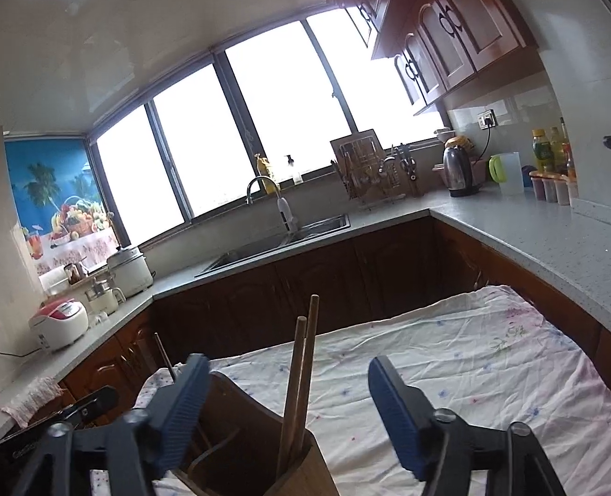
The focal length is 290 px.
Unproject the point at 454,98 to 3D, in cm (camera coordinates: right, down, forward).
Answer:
(78.9, -80.7, 121.7)

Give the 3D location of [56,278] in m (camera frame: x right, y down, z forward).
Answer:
(-1.519, 0.135, 1.260)

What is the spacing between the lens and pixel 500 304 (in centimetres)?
40.6

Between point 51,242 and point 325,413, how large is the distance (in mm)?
2028

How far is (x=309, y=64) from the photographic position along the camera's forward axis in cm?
168.7

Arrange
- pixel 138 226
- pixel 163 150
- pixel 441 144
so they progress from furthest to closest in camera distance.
pixel 138 226 > pixel 163 150 > pixel 441 144

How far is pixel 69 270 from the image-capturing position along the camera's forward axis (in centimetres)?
137.8

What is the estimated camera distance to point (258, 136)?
1.841 meters

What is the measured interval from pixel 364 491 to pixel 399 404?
23.4 centimetres

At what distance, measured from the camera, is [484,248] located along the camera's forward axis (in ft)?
2.198

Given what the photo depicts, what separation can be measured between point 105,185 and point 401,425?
8.688 ft

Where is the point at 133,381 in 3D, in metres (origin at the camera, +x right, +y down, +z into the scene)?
(-0.787, 0.593, 1.034)

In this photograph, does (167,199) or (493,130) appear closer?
(493,130)

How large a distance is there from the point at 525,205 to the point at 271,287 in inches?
42.92

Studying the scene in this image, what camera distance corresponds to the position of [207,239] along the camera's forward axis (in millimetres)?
1936

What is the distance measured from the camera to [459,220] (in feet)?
2.692

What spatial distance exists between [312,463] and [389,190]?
1.487 meters

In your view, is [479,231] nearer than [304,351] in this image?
No

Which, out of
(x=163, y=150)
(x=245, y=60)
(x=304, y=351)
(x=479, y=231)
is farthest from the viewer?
(x=163, y=150)

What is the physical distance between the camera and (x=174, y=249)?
199.2 cm

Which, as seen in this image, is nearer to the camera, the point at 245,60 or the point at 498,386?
the point at 498,386

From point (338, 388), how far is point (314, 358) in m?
0.087

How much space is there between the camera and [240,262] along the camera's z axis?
133.9 centimetres
